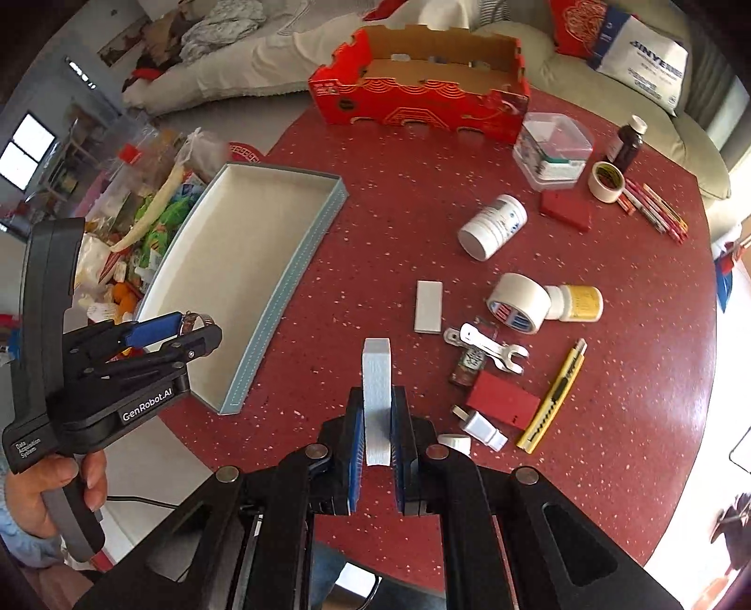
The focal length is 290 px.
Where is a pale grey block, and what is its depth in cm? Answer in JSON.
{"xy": [377, 371], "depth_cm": 10.0}
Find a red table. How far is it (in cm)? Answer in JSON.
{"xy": [385, 225], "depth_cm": 31.0}
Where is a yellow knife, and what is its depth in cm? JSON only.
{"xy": [559, 392], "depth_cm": 23.1}
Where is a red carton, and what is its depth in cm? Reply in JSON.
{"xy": [418, 101], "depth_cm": 29.3}
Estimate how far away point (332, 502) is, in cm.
6.1
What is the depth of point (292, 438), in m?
0.27
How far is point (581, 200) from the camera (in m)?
0.28
